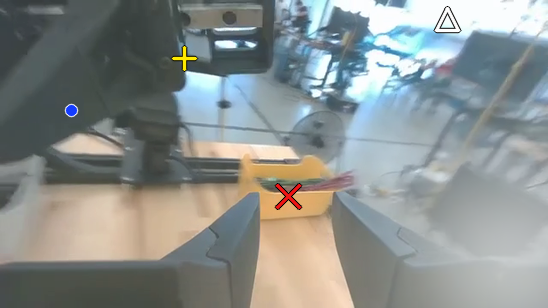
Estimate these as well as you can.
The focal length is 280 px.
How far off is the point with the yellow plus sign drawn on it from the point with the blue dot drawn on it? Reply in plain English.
Straight line: 6.0cm.
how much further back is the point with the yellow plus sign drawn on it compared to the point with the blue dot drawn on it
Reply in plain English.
4.3cm, approximately.
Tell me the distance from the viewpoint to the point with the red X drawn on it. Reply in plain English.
I'd estimate 51.9cm.
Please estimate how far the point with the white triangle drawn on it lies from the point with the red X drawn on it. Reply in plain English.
Close to 489.3cm.
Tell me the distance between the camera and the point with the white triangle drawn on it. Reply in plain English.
It's 408.9cm away.
